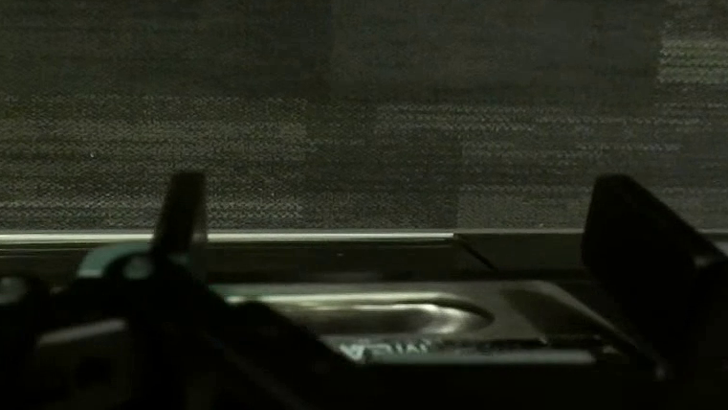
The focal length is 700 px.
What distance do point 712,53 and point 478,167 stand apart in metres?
0.384

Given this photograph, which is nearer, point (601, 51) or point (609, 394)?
point (609, 394)

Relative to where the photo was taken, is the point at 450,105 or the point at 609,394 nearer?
the point at 609,394

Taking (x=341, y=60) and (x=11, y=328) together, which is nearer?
(x=11, y=328)

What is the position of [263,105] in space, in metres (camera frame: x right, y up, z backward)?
(-0.143, 0.141, -0.981)

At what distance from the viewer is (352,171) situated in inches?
40.21

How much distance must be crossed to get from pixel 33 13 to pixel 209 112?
0.904ft

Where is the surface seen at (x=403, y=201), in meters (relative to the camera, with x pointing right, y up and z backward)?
(0.055, 0.006, -1.043)

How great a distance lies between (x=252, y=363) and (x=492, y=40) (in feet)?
3.282

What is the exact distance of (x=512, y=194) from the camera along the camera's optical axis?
3.522ft

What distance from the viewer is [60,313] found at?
0.105 meters

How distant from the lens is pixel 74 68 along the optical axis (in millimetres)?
920

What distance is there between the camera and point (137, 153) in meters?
0.955

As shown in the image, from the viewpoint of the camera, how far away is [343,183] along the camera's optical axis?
102.1 cm

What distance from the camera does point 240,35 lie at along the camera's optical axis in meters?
0.958

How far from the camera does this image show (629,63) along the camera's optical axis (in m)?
1.078

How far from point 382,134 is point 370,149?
0.028m

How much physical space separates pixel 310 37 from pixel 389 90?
137mm

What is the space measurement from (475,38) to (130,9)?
491 millimetres

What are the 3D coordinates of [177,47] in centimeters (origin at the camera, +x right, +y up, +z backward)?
(-25.9, 21.9, -94.3)

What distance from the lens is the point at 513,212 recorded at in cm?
107.8
